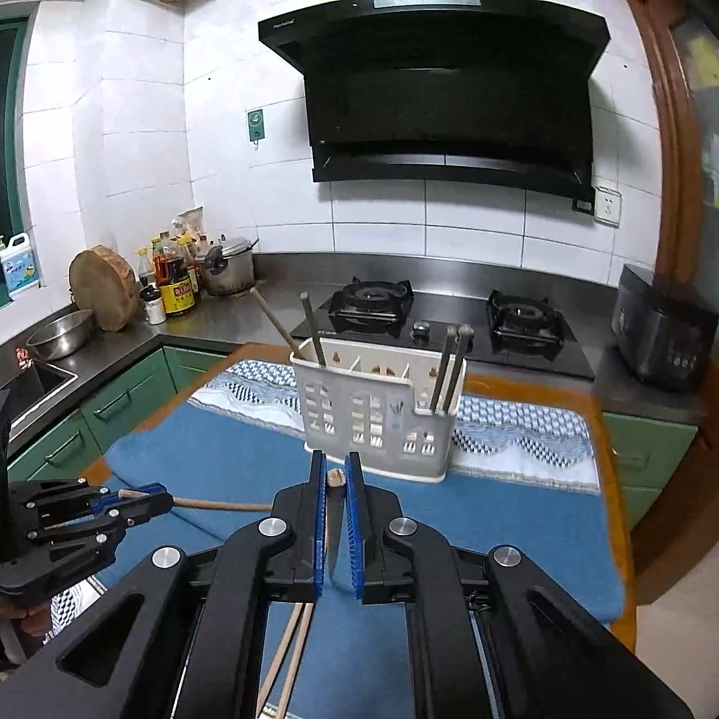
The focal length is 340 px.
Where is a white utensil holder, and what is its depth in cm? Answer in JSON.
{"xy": [366, 402], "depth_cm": 36.6}
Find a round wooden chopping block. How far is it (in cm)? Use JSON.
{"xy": [103, 278], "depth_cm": 89.9}
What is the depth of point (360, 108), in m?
0.796
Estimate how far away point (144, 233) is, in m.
1.087
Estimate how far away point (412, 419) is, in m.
0.356
